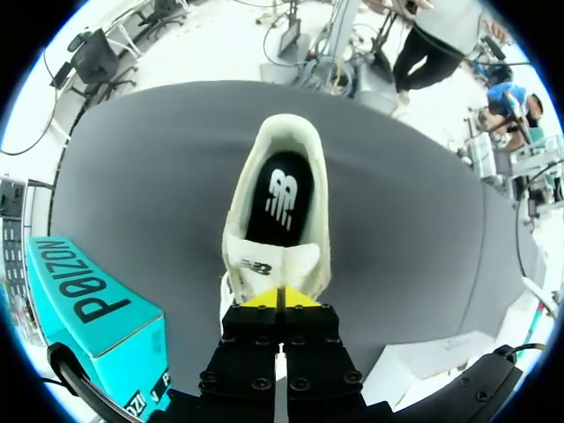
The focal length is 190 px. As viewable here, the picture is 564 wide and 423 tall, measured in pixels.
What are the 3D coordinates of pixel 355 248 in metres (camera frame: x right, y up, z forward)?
(0.092, -0.040, 0.225)

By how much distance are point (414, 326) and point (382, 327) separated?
0.073 metres

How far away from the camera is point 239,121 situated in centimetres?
23.9

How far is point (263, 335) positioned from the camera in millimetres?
72

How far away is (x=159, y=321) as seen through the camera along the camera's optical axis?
196mm

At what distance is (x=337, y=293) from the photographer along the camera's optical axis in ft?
0.721

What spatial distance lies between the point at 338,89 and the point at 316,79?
0.152 metres

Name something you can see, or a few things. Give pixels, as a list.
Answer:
- shoe tongue (265, 265)
- black insole (280, 198)

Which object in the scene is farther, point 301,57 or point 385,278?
point 301,57

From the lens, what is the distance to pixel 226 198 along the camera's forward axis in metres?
0.229

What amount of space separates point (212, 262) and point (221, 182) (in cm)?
10.4

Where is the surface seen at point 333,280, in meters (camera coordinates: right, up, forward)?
(0.063, -0.081, 0.221)

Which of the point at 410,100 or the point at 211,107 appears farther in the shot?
the point at 410,100

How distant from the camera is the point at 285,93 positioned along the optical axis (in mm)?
244

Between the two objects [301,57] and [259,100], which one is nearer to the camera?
[259,100]

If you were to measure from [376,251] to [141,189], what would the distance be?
0.362 metres

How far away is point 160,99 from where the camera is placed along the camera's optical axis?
24.7cm

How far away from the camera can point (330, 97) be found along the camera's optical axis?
0.799 feet
